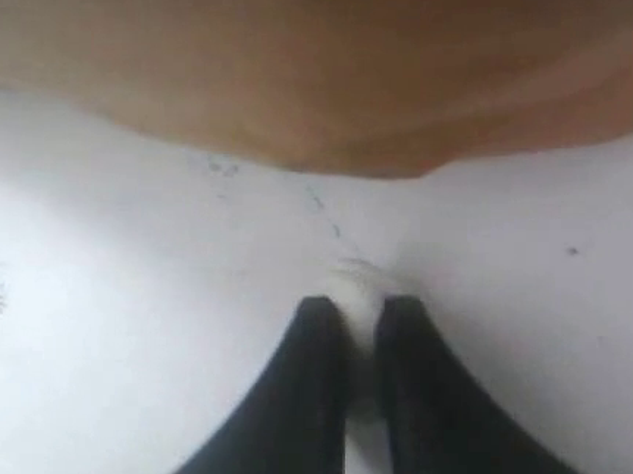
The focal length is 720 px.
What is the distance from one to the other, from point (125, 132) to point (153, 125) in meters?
0.010

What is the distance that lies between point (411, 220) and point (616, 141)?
4.2 centimetres

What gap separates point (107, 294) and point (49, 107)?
0.135ft

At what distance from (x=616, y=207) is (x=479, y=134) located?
2.8cm

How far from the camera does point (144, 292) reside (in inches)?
5.42

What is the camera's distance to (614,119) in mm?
135

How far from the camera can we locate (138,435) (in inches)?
5.19

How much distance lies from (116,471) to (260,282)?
0.040 m

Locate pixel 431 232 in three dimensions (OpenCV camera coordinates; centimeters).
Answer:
(2.1, -0.1, 13.5)

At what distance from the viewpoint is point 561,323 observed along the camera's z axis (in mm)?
129

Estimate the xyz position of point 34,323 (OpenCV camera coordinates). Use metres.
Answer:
(-0.051, 0.016, 0.138)

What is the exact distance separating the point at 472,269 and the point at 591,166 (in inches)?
1.20

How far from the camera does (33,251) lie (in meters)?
0.142

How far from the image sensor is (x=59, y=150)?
0.146 metres

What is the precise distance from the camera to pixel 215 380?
13.3cm

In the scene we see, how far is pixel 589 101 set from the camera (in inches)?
5.32

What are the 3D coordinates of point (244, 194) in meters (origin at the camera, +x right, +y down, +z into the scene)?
(-0.014, -0.008, 0.140)

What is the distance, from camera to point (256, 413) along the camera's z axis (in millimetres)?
87
